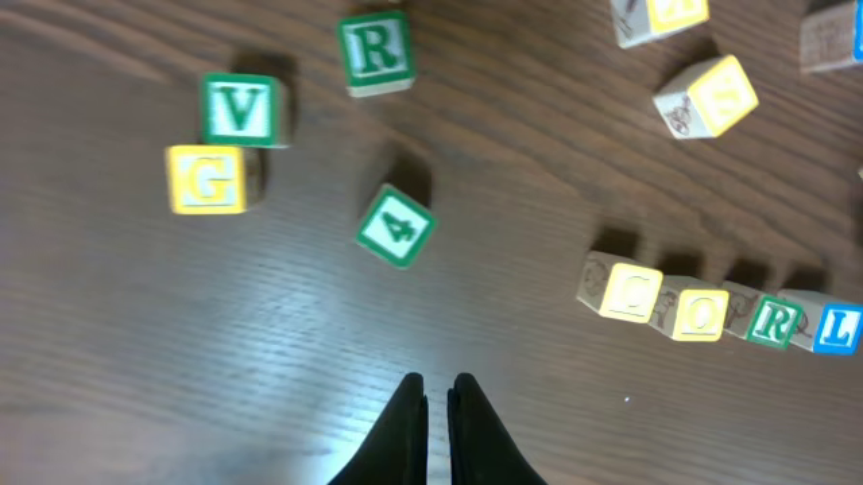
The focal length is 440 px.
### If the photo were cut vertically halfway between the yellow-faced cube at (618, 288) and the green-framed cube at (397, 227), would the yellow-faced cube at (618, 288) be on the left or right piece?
Right.

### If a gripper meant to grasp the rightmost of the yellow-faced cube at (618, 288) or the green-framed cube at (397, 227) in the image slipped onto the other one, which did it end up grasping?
The green-framed cube.

